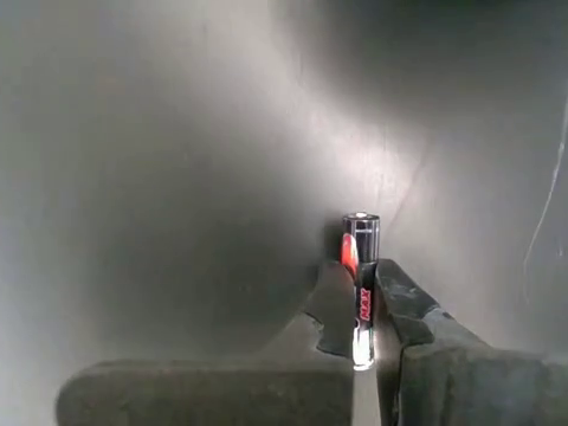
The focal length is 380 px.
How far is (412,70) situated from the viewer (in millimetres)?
123

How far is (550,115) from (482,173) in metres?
0.033

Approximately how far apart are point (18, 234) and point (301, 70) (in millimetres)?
100

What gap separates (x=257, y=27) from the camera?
0.120 m

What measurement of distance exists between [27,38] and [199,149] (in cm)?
5.9

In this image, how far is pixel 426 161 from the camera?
0.407ft

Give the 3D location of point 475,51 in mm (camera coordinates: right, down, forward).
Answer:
(64, -54, 124)

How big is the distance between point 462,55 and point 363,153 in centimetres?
4.7

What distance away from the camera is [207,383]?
0.034 m

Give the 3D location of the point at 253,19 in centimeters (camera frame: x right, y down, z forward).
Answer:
(-0.9, -6.1, 12.0)

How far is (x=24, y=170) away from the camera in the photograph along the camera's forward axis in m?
0.118

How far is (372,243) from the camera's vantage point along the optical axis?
111 mm

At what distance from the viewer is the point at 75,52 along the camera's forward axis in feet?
0.388

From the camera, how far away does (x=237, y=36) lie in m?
0.120
